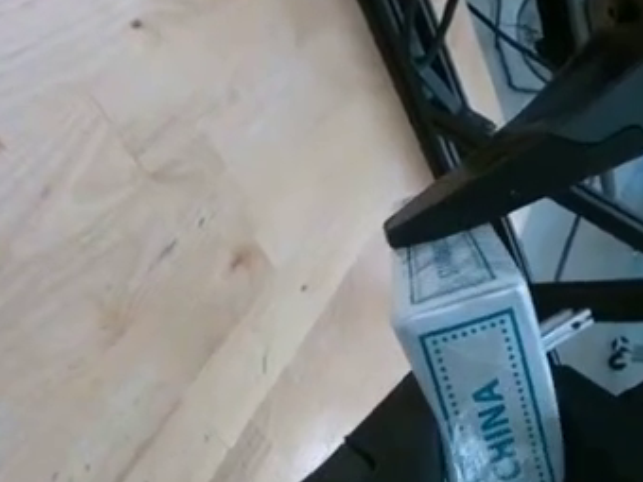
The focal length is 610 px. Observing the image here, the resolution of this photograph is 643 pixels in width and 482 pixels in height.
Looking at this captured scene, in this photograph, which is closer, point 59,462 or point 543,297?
point 59,462

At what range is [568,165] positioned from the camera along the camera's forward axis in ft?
0.36

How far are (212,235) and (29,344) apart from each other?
0.11 metres

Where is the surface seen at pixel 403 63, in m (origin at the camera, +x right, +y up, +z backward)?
(0.066, 0.139, -0.486)

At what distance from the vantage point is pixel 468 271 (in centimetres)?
8.9

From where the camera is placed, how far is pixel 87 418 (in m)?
0.29

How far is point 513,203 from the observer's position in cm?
11.3

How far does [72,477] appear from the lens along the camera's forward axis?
0.931 ft

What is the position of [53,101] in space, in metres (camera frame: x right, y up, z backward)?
(-0.113, 0.060, -0.294)

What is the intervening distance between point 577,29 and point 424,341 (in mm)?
738

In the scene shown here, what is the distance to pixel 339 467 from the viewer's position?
6.8 centimetres

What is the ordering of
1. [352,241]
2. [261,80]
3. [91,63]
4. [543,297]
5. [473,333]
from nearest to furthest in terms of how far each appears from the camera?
[473,333] → [91,63] → [261,80] → [352,241] → [543,297]

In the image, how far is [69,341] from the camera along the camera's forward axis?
289 mm

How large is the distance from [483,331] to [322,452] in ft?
1.16

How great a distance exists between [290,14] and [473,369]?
0.37 m

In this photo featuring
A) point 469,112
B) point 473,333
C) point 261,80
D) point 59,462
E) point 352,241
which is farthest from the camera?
point 469,112

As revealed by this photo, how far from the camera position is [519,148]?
0.11m

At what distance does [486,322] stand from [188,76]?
302mm

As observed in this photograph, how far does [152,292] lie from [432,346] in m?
0.26

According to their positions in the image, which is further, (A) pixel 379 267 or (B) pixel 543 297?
(B) pixel 543 297

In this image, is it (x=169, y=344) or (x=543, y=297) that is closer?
(x=169, y=344)

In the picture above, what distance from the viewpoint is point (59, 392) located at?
284 millimetres

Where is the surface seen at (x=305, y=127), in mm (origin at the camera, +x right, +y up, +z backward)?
(-8, 74, -416)
